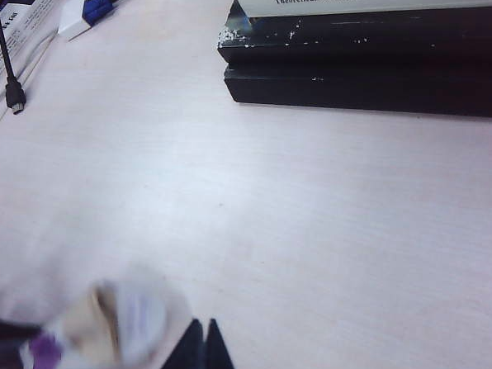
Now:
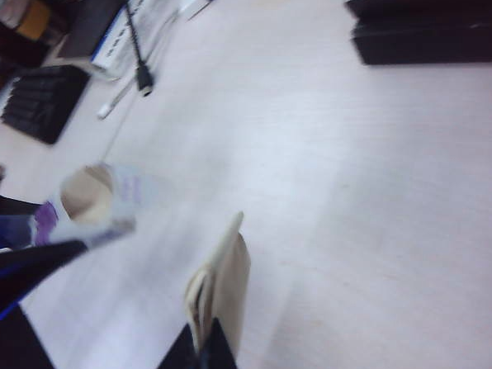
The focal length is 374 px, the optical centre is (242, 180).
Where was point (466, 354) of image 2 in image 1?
[311, 337]
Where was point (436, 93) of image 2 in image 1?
[289, 129]
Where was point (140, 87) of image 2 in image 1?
[9, 105]
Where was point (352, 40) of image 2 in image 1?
[225, 80]
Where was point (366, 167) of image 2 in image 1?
[236, 189]
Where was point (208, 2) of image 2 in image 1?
[89, 26]
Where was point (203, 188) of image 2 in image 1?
[82, 210]
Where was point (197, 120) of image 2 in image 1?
[76, 142]
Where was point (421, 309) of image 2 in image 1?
[278, 305]
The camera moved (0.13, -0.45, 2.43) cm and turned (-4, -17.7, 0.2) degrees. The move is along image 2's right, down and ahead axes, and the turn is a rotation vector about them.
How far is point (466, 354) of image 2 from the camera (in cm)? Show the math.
Same point in image 1: (311, 337)
Lens distortion: small
With the camera's turn undone = (311, 337) rotated by (4, 17.7, -0.2) degrees = (439, 322)
Parallax in y = 322 - 354 = -32 px
Pixels from centre = 322 - 180 = 142 px
Depth = (focal length * move down - pixels from centre * move ahead) / parallax = (374 * (-0.45) - 142 * 2.43) / (-32) = (-168.3 - 345.06) / (-32) = -513.36 / (-32) = 16.0 cm
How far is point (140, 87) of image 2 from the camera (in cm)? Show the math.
Same point in image 1: (9, 105)
Lens distortion: small
With the camera's turn undone = (9, 105) rotated by (4, 17.7, -0.2) degrees = (145, 89)
Parallax in x = 145 - 140 = 5 px, too small to triangulate
Depth by eye ≈ 46.6 cm
